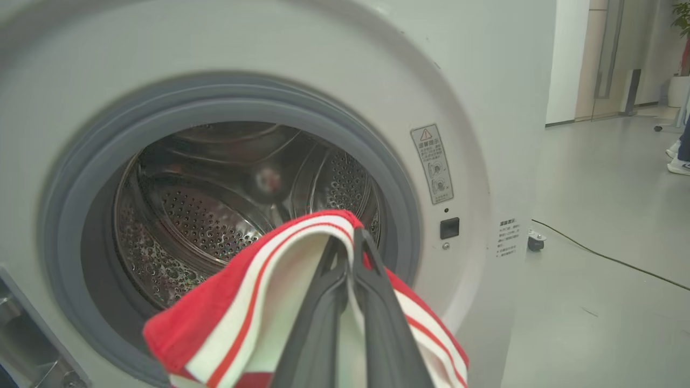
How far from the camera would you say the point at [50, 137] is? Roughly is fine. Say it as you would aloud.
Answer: Sixteen centimetres.
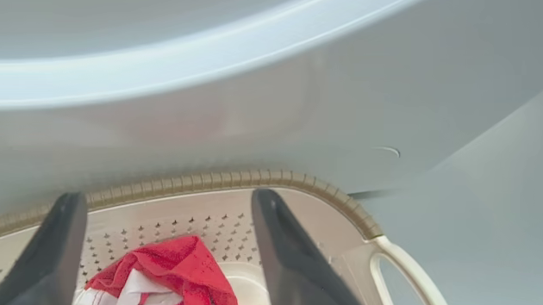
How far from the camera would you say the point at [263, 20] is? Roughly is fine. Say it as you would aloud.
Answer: Thirteen centimetres.
